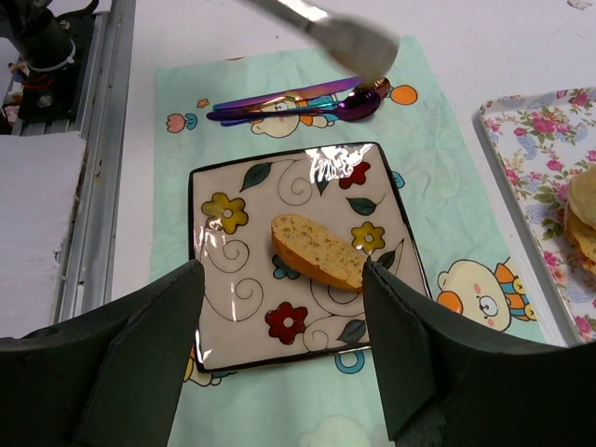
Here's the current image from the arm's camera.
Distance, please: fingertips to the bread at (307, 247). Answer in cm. 17.4 centimetres
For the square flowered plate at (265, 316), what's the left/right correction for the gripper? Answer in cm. 2.3 centimetres left
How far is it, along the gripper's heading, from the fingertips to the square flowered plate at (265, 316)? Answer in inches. 2.6 inches
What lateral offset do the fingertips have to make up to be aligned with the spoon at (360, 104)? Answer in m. 0.077 metres right
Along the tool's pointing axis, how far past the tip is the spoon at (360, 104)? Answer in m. 0.299 metres
